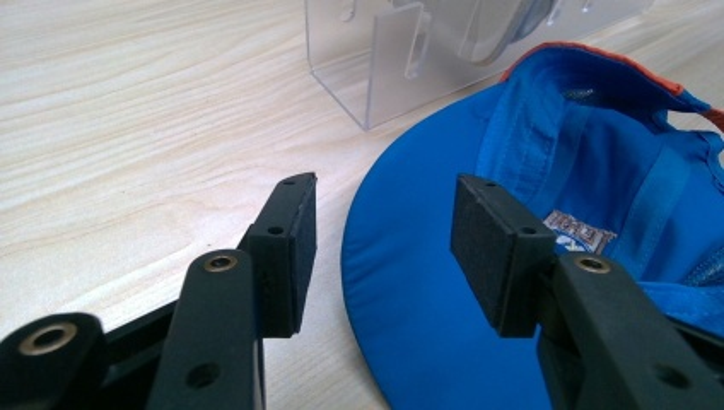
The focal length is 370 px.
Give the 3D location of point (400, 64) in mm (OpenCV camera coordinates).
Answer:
(19, -72, 188)

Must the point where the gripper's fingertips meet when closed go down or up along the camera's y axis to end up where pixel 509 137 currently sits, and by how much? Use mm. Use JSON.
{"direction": "up", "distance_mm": 33}

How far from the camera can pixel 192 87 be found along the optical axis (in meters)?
0.225

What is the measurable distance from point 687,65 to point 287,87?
0.300m

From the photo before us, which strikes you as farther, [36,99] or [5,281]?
[36,99]

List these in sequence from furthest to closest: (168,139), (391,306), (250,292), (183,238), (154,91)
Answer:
1. (154,91)
2. (168,139)
3. (183,238)
4. (391,306)
5. (250,292)

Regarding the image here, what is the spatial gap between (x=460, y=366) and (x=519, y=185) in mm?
84

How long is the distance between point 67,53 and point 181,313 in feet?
0.861

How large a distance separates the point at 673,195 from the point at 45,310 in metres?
0.260

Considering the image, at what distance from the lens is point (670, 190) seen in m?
0.156

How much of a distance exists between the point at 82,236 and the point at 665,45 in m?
0.415

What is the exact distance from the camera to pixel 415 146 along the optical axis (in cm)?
15.1

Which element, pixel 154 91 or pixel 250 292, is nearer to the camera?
pixel 250 292

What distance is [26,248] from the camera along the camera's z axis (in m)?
0.158

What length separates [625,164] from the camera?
16.9cm

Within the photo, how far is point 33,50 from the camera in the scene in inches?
9.25

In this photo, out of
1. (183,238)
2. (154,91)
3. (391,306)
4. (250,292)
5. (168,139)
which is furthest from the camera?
(154,91)

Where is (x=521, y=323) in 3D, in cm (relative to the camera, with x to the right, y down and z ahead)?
(3.4, 2.5, 7.9)

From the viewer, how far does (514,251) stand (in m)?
0.072

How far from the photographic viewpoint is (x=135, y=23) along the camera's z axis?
0.260 metres

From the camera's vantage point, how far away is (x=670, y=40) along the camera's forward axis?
11.83 inches

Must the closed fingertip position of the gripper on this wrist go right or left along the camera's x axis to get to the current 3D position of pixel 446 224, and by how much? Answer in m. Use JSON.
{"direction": "right", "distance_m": 0.026}

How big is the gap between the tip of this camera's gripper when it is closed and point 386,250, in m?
0.035

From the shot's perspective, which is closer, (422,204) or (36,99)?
(422,204)

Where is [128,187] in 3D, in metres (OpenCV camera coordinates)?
(-0.114, -0.009, 0.180)

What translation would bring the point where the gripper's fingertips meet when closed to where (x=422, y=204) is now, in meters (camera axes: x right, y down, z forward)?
(0.015, -0.002, 0.041)

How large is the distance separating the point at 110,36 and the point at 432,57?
0.713ft
